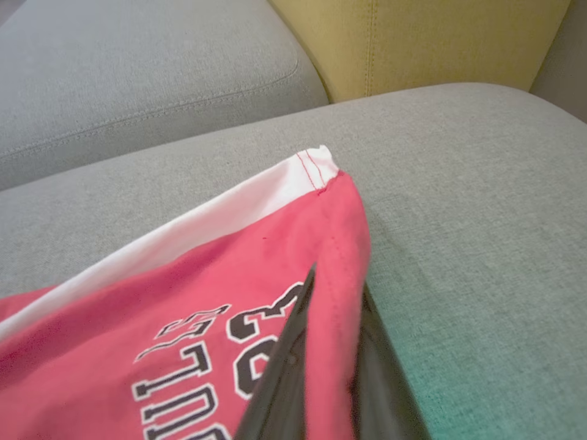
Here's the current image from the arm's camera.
The distance between the camera and the point at [551, 403] comes out to 9.8 cm.
The point at [17, 226] is at a depth of 21.2 cm.
Of the point at [545, 211] and the point at [481, 326], the one in front from the camera's view is the point at [481, 326].
Comparing the point at [292, 212] and the point at [295, 67], the more distant object is the point at [295, 67].
Along the camera's viewing axis, the point at [471, 274] is 13.6 cm out.
A straight line from the point at [545, 211] to the point at [471, 274] would be 6.8 cm long.
